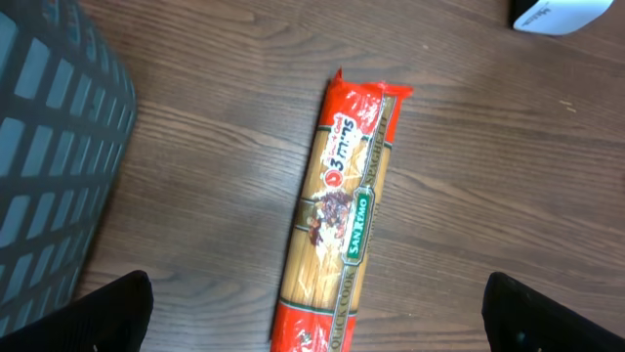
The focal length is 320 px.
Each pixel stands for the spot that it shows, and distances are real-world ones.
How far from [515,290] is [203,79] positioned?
32.7 centimetres

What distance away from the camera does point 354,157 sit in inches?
12.63

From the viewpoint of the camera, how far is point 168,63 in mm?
323

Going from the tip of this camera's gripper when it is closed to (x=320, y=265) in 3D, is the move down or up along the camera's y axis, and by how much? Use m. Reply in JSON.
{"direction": "down", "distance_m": 0.055}

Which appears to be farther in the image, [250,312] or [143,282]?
[250,312]

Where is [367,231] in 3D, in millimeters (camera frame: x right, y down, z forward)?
(56, 56, 330)

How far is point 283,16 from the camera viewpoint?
13.56 inches

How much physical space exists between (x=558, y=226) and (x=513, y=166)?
0.10m

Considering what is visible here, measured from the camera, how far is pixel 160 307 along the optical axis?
32.2 centimetres

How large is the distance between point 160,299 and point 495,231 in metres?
0.39

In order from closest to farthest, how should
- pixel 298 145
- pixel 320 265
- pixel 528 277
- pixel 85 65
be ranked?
pixel 85 65, pixel 320 265, pixel 298 145, pixel 528 277

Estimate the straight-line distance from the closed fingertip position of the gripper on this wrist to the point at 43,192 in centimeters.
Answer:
17.4

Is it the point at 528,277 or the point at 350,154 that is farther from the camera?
the point at 528,277

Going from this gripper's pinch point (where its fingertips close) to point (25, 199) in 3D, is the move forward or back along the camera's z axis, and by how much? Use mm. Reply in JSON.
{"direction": "forward", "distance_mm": 67}

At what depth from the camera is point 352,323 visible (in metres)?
0.33

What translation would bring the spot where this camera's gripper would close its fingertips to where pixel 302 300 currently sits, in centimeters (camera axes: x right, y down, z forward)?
(-1.1, 8.9, 22.0)

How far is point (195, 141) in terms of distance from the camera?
1.076ft

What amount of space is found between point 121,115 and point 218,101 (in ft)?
0.31

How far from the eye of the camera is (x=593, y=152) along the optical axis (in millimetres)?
417

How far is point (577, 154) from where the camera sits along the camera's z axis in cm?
41.2

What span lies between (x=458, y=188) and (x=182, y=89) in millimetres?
331

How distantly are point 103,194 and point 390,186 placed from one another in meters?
0.29

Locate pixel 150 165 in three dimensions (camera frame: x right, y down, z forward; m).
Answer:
(-0.166, -0.012, 0.321)

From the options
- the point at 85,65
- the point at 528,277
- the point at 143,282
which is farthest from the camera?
the point at 528,277

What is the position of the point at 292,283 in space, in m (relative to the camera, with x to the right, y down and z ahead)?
(-0.022, 0.107, 0.321)

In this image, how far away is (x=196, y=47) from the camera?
32.8 centimetres

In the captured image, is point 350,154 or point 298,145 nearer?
point 350,154
